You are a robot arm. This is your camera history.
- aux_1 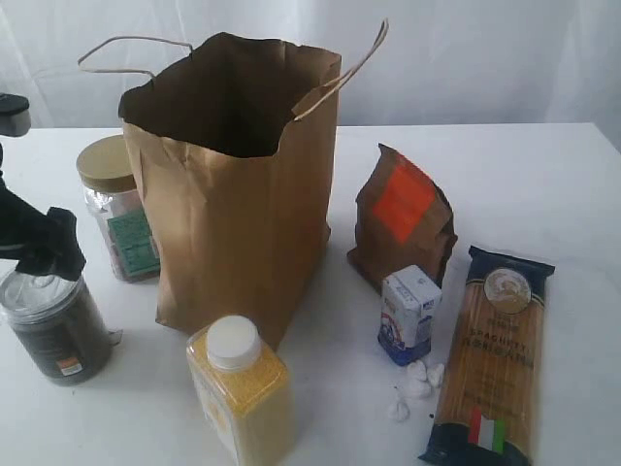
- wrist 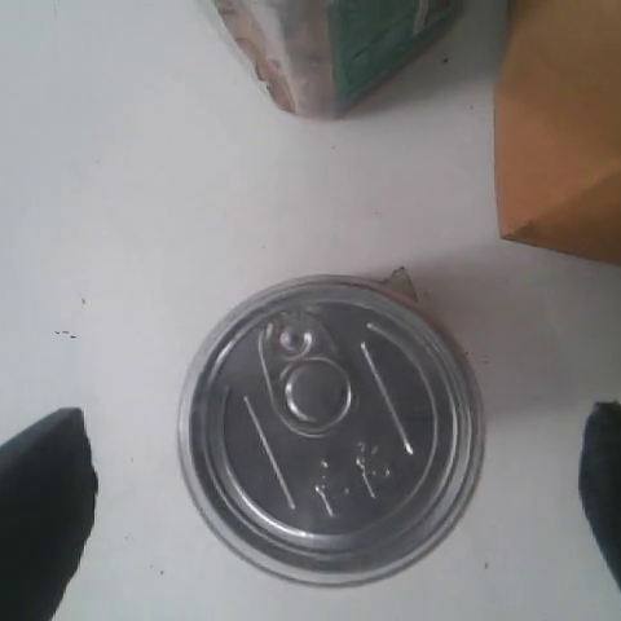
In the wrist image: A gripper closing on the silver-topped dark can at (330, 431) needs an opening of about 0.07 meters.
